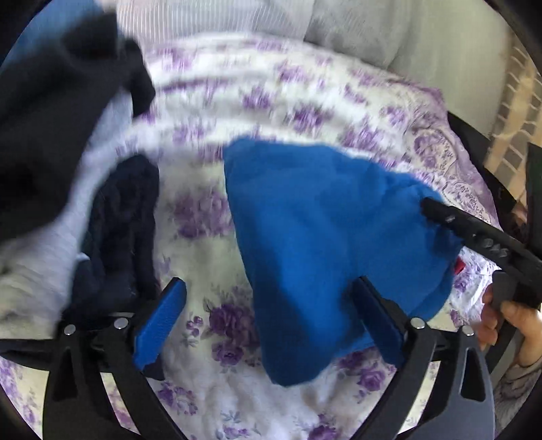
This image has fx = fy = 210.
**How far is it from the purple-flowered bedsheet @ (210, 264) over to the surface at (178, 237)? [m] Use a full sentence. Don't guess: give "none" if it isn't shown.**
The Euclidean distance from the purple-flowered bedsheet @ (210, 264) to the surface at (178, 237) measures 0.036 m.

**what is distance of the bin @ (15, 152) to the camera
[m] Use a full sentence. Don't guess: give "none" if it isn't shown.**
none

